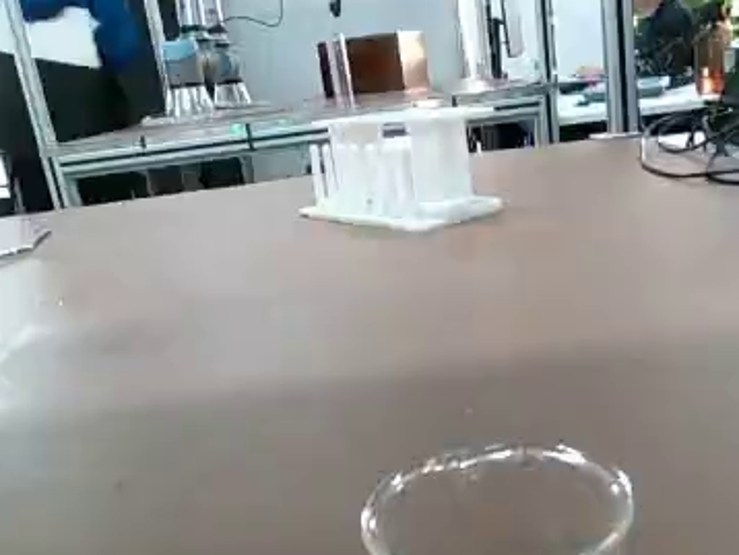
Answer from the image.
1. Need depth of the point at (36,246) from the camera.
91.2 centimetres
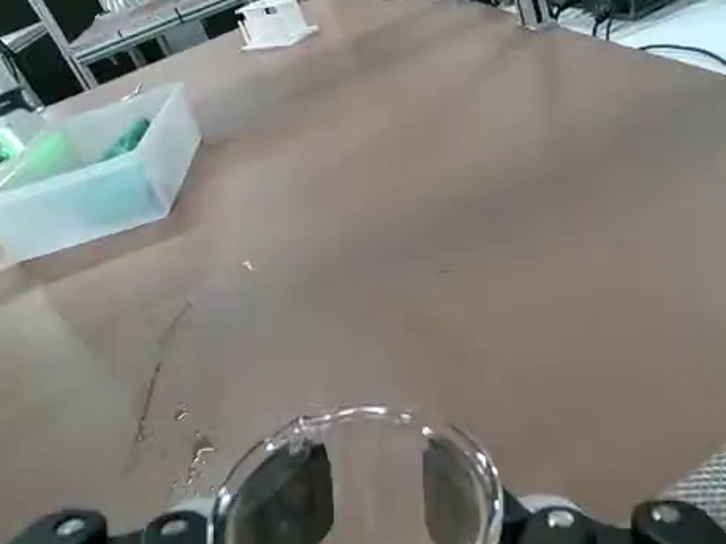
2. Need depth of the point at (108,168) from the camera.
78.8 centimetres
